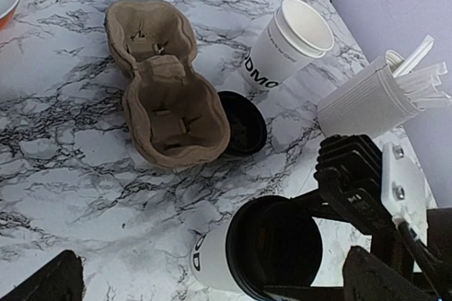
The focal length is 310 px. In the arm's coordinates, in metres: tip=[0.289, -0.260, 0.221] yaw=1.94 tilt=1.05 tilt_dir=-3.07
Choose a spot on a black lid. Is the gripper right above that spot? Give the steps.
Black lid: at (245, 118)
Where the gripper would land: (109, 271)
Gap right in the image ≈ 0.156 m
Gap up in the image ≈ 0.203 m
Image right, in the arm's axes = (cos(yaw), sin(yaw)) = (cos(1.94), sin(1.94)) = (-0.361, 0.933)
Image up, in the arm's axes = (-sin(yaw), cos(yaw)) = (-0.933, -0.361)
Move = gap right × image right + gap up × image up = 0.156 × (-0.361, 0.933) + 0.203 × (-0.933, -0.361) = (-0.246, 0.072) m
Target = tip + move = (0.289, -0.260) + (-0.246, 0.072) = (0.043, -0.188) m
Distance to move = √((-0.246)² + 0.072²) = 0.256 m
Lined up (within 0.02 m)? 0.256 ≥ 0.02, so no
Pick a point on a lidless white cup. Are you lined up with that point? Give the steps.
Lidless white cup: at (296, 38)
Where the gripper would land: (109, 271)
Gap right in the image ≈ 0.163 m
Gap up in the image ≈ 0.255 m
Image right, in the arm's axes = (cos(yaw), sin(yaw)) = (cos(1.94), sin(1.94)) = (-0.361, 0.933)
Image up, in the arm's axes = (-sin(yaw), cos(yaw)) = (-0.933, -0.361)
Move = gap right × image right + gap up × image up = 0.163 × (-0.361, 0.933) + 0.255 × (-0.933, -0.361) = (-0.297, 0.060) m
Target = tip + move = (0.289, -0.260) + (-0.297, 0.060) = (-0.008, -0.200) m
Distance to move = √((-0.297)² + 0.060²) = 0.303 m
Lined up (within 0.02 m)? 0.303 ≥ 0.02, so no
